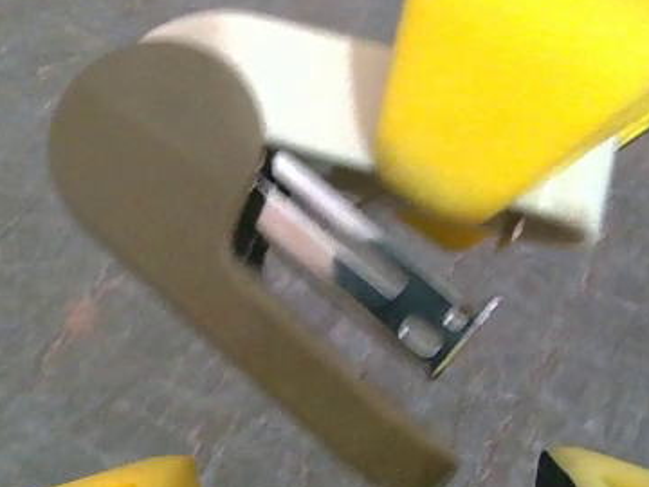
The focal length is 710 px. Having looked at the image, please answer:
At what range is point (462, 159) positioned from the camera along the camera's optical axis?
0.077m

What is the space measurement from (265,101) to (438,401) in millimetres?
203

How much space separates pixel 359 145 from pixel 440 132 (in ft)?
0.036

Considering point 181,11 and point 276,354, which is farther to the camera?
point 181,11

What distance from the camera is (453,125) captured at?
76 millimetres

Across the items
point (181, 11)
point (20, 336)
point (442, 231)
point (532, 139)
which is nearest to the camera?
point (532, 139)

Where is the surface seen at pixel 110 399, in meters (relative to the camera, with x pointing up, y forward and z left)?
(-0.054, 0.252, 0.074)

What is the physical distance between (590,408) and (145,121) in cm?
23.7

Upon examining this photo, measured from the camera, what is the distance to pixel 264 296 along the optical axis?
0.081m

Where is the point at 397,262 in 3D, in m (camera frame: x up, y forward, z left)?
(-0.002, 0.085, -0.009)

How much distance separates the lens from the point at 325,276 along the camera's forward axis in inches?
3.40

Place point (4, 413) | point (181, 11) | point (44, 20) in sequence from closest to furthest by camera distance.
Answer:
point (4, 413), point (44, 20), point (181, 11)

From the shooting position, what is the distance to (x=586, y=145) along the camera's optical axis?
0.072m

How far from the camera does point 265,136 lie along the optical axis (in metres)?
0.084

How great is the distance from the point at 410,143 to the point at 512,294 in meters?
0.252

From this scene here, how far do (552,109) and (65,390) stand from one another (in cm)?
22.4

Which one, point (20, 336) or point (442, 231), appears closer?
point (442, 231)

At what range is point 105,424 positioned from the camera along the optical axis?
244mm

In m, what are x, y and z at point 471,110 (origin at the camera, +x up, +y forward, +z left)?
(0.014, 0.075, -0.016)

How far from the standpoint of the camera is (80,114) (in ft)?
0.276

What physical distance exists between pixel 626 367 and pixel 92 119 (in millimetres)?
264

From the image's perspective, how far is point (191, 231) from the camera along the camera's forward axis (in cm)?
8.2

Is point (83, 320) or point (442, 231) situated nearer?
point (442, 231)
